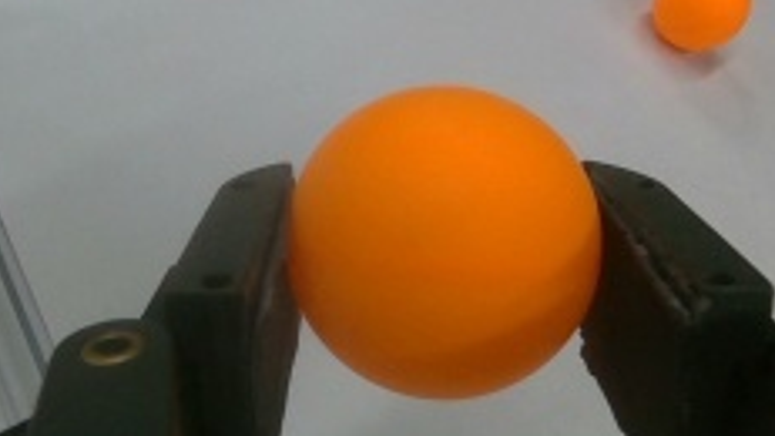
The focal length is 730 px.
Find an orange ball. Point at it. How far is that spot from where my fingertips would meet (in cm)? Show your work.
Where the fingertips would meet: at (428, 226), depth ≈ 11.4 cm
Orange ball: at (447, 229), depth ≈ 6.8 cm
Forward = object depth − fingertip depth = 6.8 − 11.4 = -4.6 cm
Right of the fingertips ≈ -0.2 cm
Down from the fingertips ≈ -0.3 cm
Distance = √(forward² + right² + down²) = √((-4.6)² + (-0.2)² + (-0.3)²) = 4.6 cm
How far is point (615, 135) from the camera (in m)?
0.289
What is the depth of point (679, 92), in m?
0.313
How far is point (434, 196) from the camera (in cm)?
6.9
